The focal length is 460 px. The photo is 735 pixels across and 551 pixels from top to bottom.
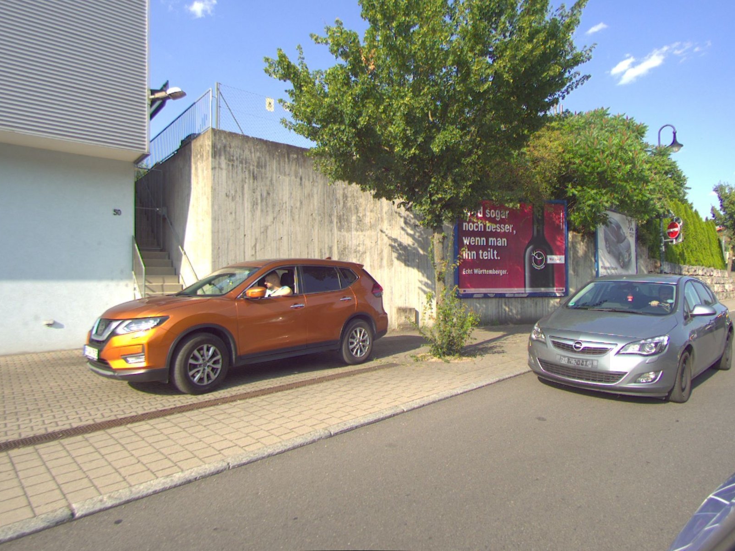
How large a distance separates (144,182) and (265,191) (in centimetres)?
511

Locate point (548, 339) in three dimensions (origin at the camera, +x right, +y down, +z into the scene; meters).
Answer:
(2.30, 0.78, 5.86)

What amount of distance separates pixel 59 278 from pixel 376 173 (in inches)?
271

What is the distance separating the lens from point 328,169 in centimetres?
872

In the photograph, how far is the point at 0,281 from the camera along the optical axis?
866cm

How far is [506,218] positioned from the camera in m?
13.0

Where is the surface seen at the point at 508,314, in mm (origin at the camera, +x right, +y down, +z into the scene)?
(3986, 1061, 13054)

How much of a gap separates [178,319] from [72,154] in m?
6.52

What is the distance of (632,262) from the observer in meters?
16.2

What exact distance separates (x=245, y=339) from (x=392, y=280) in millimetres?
6579

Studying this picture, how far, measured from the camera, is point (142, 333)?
5049mm

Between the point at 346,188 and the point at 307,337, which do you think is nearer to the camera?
the point at 307,337

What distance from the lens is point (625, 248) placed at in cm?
1574

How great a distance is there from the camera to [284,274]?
700 cm

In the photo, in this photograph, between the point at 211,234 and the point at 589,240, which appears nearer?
the point at 211,234

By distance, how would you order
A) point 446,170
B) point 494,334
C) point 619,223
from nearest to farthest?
point 446,170 → point 494,334 → point 619,223

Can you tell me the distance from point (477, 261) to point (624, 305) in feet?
18.6

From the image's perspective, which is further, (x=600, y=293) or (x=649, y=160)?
(x=649, y=160)

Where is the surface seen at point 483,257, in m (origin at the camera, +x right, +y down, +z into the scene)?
(3.22, -0.49, 12.76)

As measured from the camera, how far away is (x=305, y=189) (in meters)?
10.8

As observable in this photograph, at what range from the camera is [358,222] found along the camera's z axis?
11.7 meters

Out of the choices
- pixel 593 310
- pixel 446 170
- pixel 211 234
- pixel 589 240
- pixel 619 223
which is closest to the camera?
pixel 593 310

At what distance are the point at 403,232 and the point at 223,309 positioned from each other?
7.21 metres
